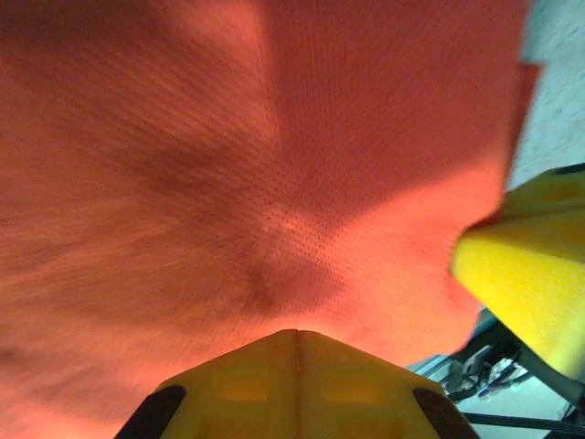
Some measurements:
You're looking through the wrist camera. How would you move to aim straight at the orange cloth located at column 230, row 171 in metres? Leave out the unit. Use signs: + is right and down.
(-0.016, -0.044)
Could you estimate how far the orange cloth is from the camera in metres? Leave out the unit.
0.085
